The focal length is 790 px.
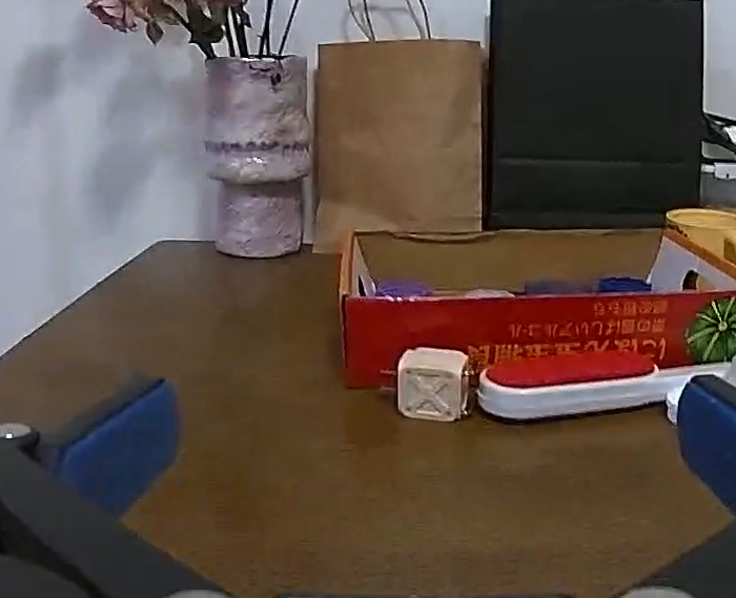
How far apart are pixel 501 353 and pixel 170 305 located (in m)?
0.34

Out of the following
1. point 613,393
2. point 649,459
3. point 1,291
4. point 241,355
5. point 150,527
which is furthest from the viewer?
point 1,291

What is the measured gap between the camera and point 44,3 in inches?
38.45

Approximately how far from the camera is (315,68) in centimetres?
96.2

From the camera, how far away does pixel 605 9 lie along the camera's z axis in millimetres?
823

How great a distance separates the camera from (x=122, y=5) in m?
0.76

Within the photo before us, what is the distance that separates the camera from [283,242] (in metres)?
0.94

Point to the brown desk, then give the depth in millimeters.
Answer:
[247, 498], 426 millimeters

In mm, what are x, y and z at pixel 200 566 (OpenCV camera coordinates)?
(-82, 132, 362)

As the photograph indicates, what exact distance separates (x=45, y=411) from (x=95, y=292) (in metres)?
0.28

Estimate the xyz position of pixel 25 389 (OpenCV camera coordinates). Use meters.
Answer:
(-0.256, 0.074, 0.549)

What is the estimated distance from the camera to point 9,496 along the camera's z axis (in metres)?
0.09

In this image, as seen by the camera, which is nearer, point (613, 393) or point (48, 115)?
point (613, 393)

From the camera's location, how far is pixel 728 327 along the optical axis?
556 mm

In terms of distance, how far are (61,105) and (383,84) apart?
0.46 m

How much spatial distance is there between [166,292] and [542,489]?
1.577ft

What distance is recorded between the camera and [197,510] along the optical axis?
1.349 ft

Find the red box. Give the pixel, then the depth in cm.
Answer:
(539, 327), 55.2 cm

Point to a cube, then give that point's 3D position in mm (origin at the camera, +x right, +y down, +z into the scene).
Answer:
(434, 383), at (43, 55, 509)

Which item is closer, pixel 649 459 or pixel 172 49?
pixel 649 459
